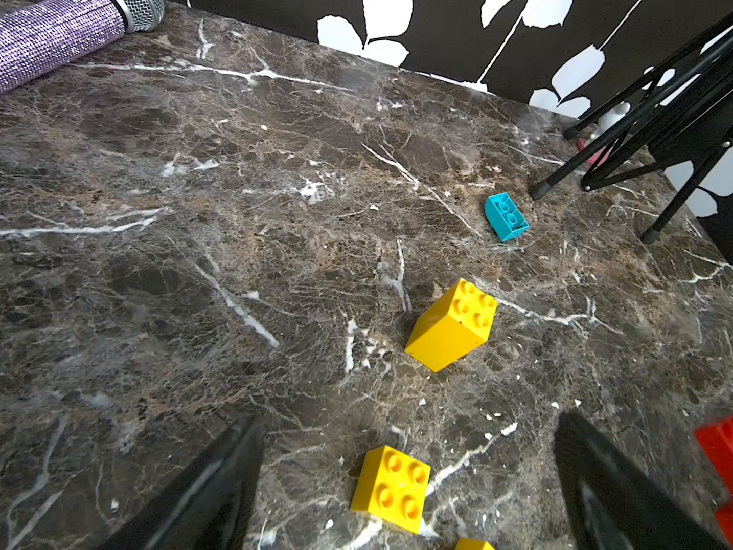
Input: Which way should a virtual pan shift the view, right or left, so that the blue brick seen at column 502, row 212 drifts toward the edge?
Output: left
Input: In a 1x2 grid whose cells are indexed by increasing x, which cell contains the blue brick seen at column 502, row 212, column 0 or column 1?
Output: column 1
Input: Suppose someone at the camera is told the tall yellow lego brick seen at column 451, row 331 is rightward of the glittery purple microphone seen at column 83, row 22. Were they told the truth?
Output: yes
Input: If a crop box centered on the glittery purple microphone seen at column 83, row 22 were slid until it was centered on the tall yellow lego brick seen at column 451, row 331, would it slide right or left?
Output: right
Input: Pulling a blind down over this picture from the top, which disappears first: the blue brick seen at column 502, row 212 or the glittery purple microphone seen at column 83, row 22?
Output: the glittery purple microphone
